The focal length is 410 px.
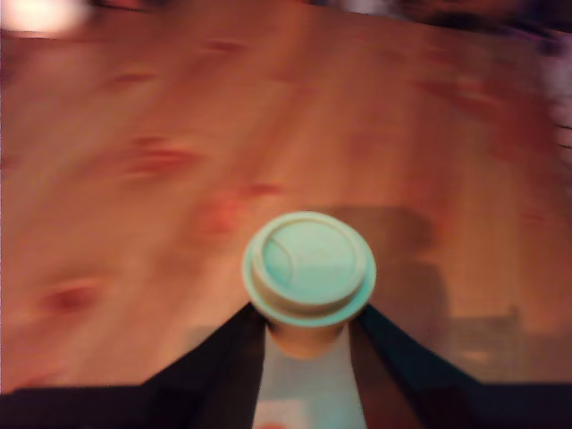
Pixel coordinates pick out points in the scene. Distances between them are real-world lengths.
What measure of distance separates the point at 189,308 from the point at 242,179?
0.11 meters

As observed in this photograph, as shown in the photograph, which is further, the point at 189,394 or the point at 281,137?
the point at 281,137

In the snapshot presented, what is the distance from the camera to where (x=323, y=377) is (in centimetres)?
21.2

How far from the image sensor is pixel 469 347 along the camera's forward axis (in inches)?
8.92

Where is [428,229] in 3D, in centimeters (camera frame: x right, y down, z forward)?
(10.0, 1.0, 28.4)

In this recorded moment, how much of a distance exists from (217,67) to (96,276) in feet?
0.86

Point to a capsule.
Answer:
(307, 275)

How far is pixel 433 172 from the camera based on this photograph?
1.066ft

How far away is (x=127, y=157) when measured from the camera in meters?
0.32

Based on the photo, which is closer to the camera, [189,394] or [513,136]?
[189,394]

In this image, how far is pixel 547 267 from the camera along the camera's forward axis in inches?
10.46

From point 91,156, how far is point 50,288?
0.12 m

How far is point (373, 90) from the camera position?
0.41 meters

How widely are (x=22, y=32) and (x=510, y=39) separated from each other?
56.9 centimetres

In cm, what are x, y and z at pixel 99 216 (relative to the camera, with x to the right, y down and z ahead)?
(-12.7, 0.1, 27.9)

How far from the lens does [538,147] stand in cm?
35.3

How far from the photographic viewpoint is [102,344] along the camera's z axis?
21.9cm

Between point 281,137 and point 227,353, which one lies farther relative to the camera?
point 281,137
